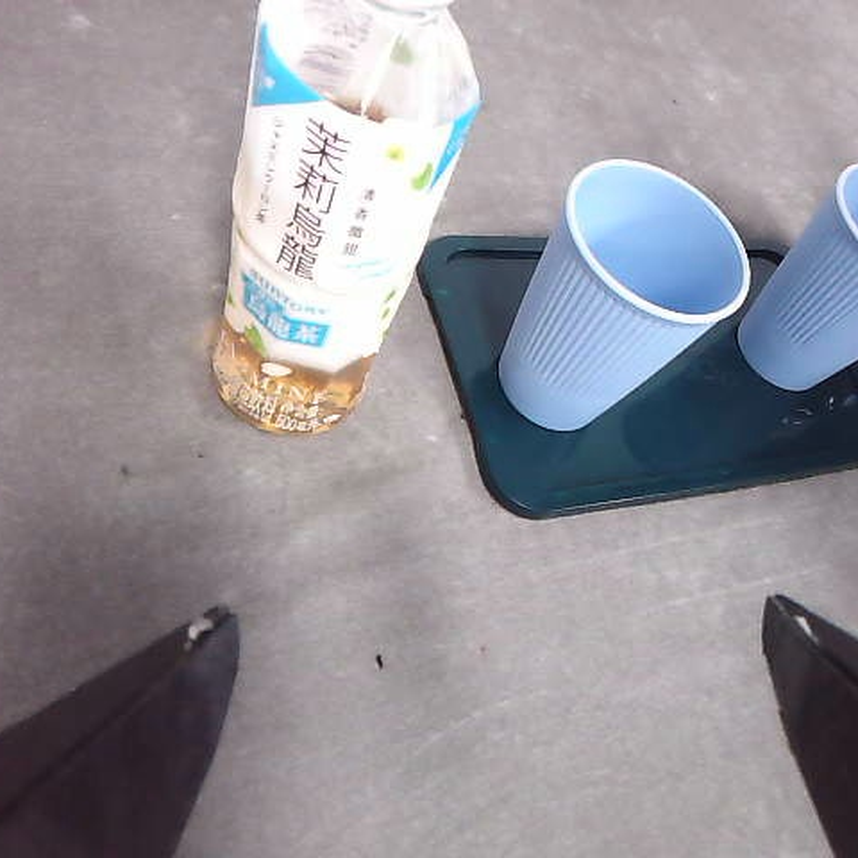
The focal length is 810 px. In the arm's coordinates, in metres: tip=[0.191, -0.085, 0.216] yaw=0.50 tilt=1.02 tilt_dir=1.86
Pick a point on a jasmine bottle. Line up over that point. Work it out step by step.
Jasmine bottle: pixel (340, 199)
Where the gripper would land: (322, 845)
Gap right in the picture ≈ -0.035 m (as if seen from straight overhead; perspective puts the point's pixel right of the landing spot)
Gap up in the picture ≈ 0.141 m
Picture right, in the arm's axes = (cos(yaw), sin(yaw)) = (cos(0.50), sin(0.50)) = (0.878, 0.479)
Picture up, in the arm's axes = (-sin(yaw), cos(yaw)) = (-0.479, 0.878)
Move = gap right × picture right + gap up × picture up = -0.035 × (0.878, 0.479) + 0.141 × (-0.479, 0.878) = (-0.098, 0.107) m
Target = tip + move = (0.191, -0.085) + (-0.098, 0.107) = (0.093, 0.022) m
Distance to move = √((-0.098)² + 0.107²) = 0.145 m
Lined up before the move (within 0.02 m)? 0.145 ≥ 0.02, so no
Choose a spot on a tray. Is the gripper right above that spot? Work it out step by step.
Tray: pixel (669, 429)
Where the gripper would land: (322, 845)
Gap right in the picture ≈ 0.153 m
Gap up in the picture ≈ 0.200 m
Picture right, in the arm's axes = (cos(yaw), sin(yaw)) = (cos(0.50), sin(0.50)) = (0.878, 0.479)
Picture up, in the arm's axes = (-sin(yaw), cos(yaw)) = (-0.479, 0.878)
Move = gap right × picture right + gap up × picture up = 0.153 × (0.878, 0.479) + 0.200 × (-0.479, 0.878) = (0.039, 0.249) m
Target = tip + move = (0.191, -0.085) + (0.039, 0.249) = (0.230, 0.164) m
Distance to move = √(0.039² + 0.249²) = 0.252 m
Lined up (within 0.02 m)? 0.252 ≥ 0.02, so no
